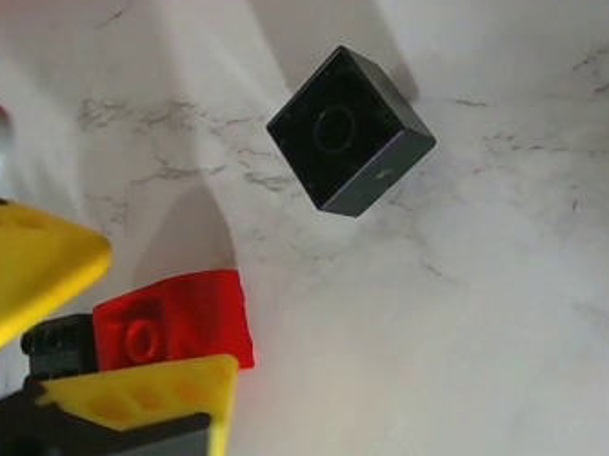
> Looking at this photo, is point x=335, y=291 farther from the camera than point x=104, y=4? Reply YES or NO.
NO
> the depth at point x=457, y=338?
From where the picture was taken, point x=457, y=338 is about 19 centimetres away.
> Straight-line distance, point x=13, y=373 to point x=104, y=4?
Point x=13, y=373 and point x=104, y=4 are 16 centimetres apart.
